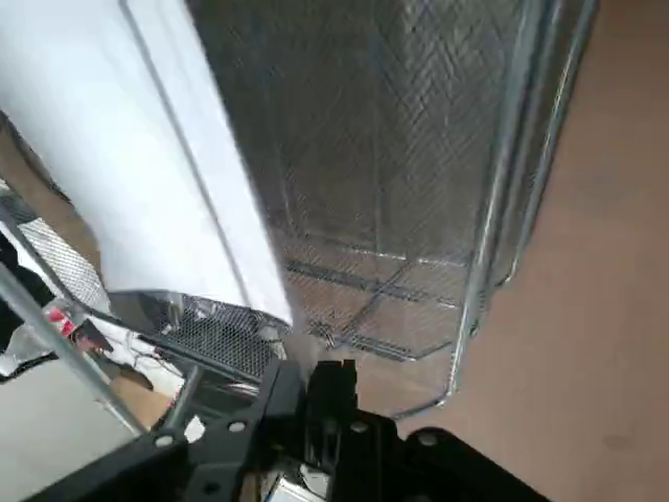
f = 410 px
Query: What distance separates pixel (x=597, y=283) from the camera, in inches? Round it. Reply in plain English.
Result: Roughly 14 inches from the viewpoint.
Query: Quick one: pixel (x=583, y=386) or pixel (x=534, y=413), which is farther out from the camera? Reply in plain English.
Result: Probably pixel (x=534, y=413).
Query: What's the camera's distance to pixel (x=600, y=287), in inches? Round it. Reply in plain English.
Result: Somewhere near 14 inches.
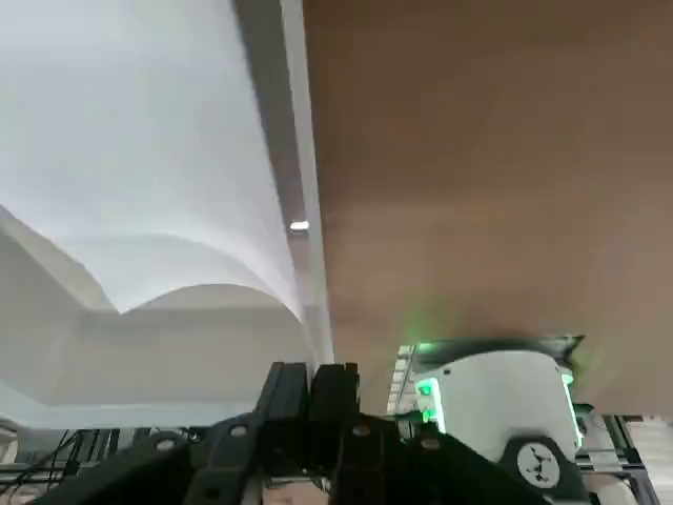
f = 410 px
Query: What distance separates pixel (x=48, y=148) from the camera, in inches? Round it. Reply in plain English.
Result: Roughly 9 inches from the viewpoint.
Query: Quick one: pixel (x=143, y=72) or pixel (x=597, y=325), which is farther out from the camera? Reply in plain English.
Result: Probably pixel (x=597, y=325).
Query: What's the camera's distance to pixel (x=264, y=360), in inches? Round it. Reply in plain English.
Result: Somewhere near 14 inches.
